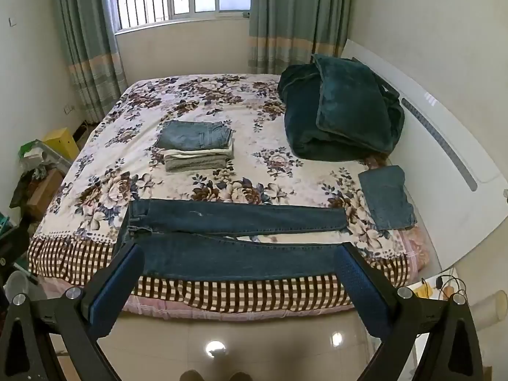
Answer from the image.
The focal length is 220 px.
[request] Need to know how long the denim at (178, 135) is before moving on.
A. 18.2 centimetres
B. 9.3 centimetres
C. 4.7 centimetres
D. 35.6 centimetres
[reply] D. 35.6 centimetres
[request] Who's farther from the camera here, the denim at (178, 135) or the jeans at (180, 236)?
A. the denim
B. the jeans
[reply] A. the denim
